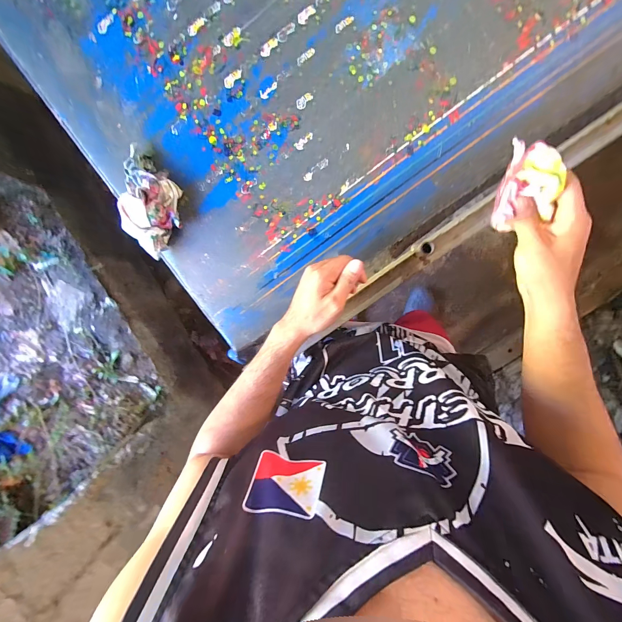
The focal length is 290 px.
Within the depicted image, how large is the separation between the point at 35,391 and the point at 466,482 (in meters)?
1.41

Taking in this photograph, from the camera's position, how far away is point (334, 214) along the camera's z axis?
508 millimetres

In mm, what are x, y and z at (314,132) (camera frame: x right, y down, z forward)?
(6, -300, 495)

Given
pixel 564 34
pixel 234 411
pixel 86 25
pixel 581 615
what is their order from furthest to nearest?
pixel 86 25, pixel 564 34, pixel 234 411, pixel 581 615

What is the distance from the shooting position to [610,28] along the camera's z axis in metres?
0.44

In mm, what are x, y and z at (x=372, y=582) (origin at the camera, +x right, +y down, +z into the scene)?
(35, 155, 168)

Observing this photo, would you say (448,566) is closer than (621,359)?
Yes

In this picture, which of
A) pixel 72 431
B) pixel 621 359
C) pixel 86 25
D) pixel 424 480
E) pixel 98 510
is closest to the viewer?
pixel 424 480

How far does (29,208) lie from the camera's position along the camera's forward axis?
114.4 centimetres

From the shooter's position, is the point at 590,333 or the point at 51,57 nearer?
the point at 51,57

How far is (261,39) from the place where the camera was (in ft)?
1.60

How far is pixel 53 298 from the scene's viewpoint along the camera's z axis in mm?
1138

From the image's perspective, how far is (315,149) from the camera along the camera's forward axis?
0.50m

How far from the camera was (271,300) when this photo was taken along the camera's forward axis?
532mm

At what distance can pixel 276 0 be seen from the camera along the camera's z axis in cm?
48.2

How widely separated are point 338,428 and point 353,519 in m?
0.09

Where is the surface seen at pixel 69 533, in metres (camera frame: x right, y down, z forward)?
(-0.531, 0.488, 0.646)

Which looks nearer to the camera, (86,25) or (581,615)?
(581,615)

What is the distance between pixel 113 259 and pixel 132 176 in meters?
0.89

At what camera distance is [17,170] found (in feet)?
3.56

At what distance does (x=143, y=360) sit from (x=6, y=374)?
47.5 cm

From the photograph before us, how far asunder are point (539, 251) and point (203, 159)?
0.52 m

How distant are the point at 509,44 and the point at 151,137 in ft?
1.98
